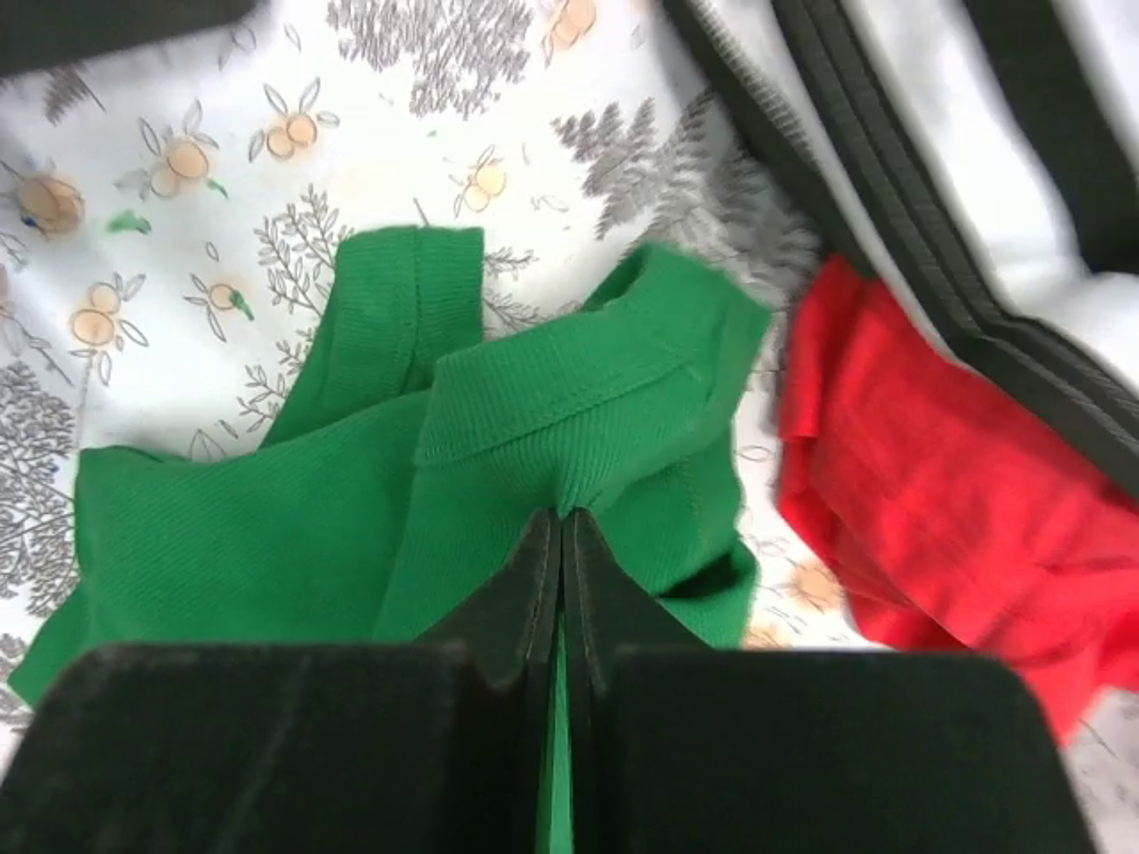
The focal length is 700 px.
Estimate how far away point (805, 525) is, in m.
0.246
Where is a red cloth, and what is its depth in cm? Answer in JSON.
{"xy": [967, 532], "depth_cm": 19.5}
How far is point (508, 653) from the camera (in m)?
0.074
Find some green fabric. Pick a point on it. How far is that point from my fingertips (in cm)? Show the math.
Where the fingertips would meet: at (563, 525), depth ~ 14.9 cm
Green fabric: at (563, 401), depth ~ 14.5 cm
Ahead = object depth - fingertip depth = 14.5 - 14.9 = -0.4 cm
Right of the fingertips ~ 0.0 cm
Down from the fingertips ~ -2.6 cm
Distance = sqrt(ahead**2 + right**2 + down**2) = sqrt((-0.4)**2 + 0.0**2 + (-2.6)**2) = 2.6 cm
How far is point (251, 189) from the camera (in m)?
0.220
